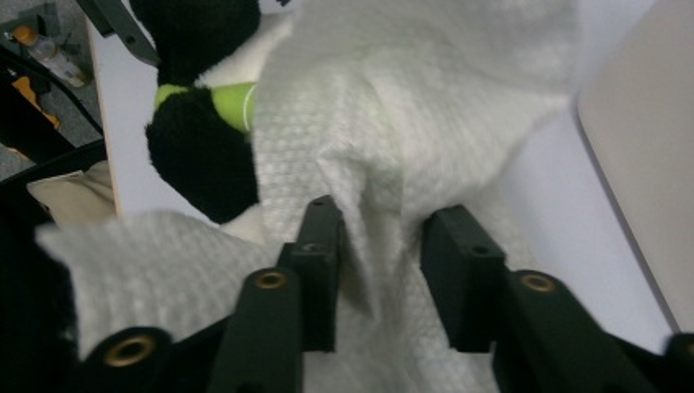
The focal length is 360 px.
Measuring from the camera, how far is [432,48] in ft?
0.308

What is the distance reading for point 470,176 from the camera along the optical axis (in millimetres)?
95

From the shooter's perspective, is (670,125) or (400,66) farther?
(670,125)

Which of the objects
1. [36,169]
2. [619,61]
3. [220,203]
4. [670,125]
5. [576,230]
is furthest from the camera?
[36,169]

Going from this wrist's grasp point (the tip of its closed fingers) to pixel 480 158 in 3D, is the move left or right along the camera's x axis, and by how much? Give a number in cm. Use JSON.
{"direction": "right", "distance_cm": 2.7}

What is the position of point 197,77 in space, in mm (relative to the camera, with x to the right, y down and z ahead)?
(-60, -48, 143)

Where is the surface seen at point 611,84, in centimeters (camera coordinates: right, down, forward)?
(15.1, -6.4, 20.2)

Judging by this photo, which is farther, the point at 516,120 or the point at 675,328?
the point at 675,328

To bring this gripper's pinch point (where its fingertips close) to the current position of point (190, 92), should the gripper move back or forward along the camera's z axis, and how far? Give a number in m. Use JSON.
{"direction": "forward", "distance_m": 0.021}

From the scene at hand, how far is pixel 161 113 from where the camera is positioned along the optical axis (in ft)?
0.429

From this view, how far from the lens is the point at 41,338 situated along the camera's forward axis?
275mm

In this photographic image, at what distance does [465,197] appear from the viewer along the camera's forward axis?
0.098 metres

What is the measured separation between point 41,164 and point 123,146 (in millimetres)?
324

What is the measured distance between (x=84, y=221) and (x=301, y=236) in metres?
0.340

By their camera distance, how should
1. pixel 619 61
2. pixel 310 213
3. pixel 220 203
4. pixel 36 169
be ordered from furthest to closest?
1. pixel 36 169
2. pixel 619 61
3. pixel 220 203
4. pixel 310 213

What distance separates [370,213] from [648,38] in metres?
0.179

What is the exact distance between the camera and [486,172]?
9.6cm

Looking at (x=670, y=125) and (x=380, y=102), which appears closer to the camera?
(x=380, y=102)

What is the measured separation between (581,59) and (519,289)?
0.262 m

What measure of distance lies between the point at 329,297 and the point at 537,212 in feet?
0.648

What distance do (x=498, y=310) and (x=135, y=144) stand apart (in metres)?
0.265

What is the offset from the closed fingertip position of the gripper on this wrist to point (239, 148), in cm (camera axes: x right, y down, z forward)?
(-4.6, -2.3, 1.1)

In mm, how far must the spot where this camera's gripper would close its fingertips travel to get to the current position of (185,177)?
73

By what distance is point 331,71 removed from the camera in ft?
0.331

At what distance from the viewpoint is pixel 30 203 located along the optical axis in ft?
1.085

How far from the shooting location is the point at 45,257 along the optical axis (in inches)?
11.79

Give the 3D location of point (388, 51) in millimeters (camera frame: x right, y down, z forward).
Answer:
(11, -39, 96)
